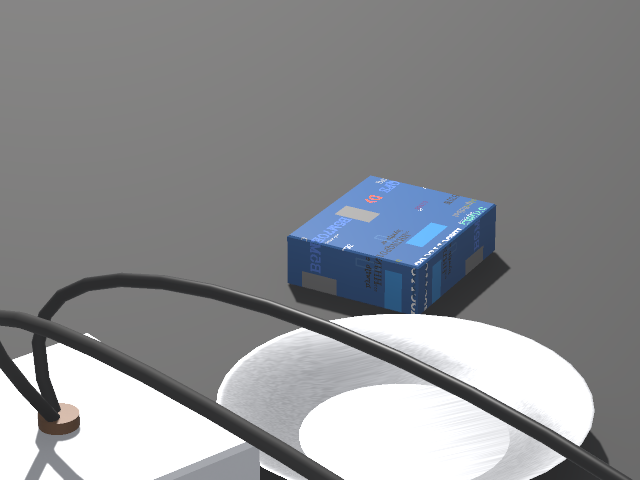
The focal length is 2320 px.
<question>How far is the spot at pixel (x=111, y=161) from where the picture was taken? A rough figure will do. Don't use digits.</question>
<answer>one hundred twenty-six centimetres</answer>
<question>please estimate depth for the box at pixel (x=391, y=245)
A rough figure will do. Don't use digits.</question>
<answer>one hundred ten centimetres</answer>
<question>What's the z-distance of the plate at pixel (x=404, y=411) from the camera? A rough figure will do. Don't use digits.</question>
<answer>one hundred centimetres</answer>
